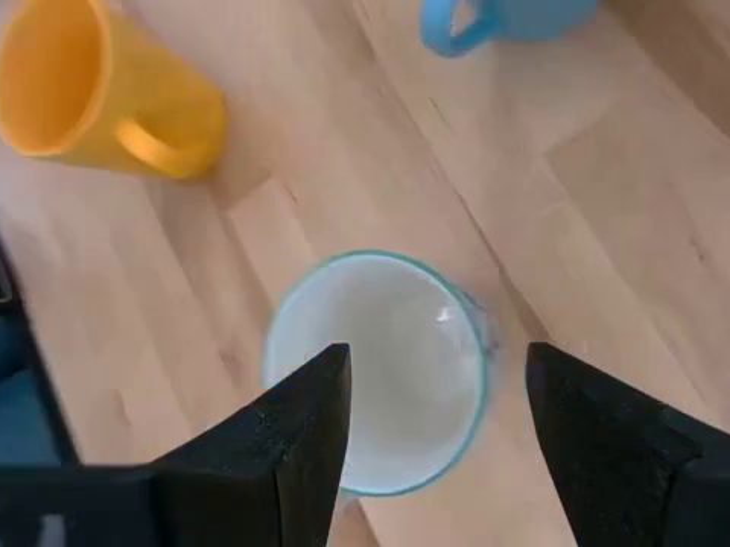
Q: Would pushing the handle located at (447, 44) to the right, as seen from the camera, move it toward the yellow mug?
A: No.
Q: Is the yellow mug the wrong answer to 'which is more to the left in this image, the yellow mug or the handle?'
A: No.
